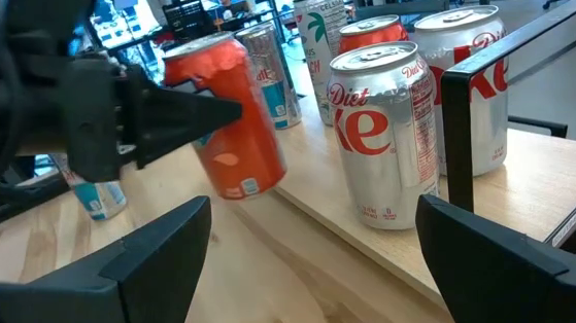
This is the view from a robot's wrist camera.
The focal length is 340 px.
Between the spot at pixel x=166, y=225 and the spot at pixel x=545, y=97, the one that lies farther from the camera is the spot at pixel x=545, y=97.
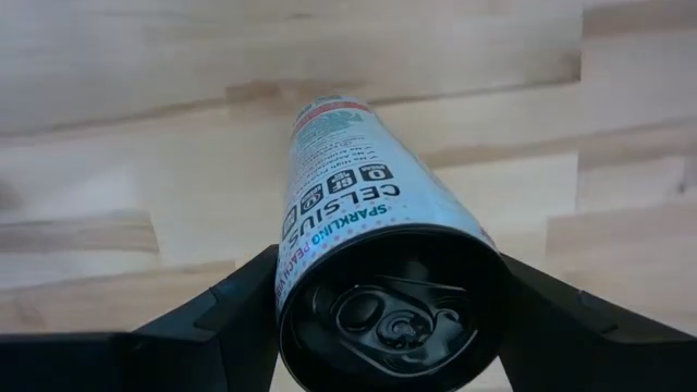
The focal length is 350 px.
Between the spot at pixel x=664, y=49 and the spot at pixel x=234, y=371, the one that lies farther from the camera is the spot at pixel x=664, y=49.
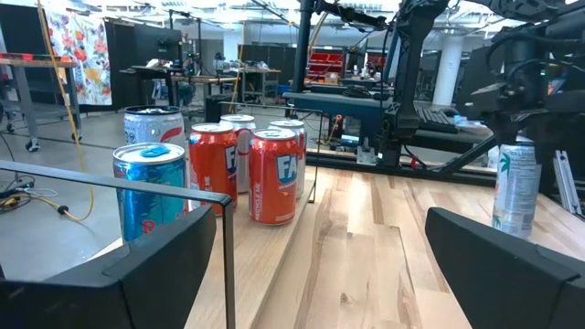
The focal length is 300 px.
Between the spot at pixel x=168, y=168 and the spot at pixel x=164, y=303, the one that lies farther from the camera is the spot at pixel x=168, y=168.
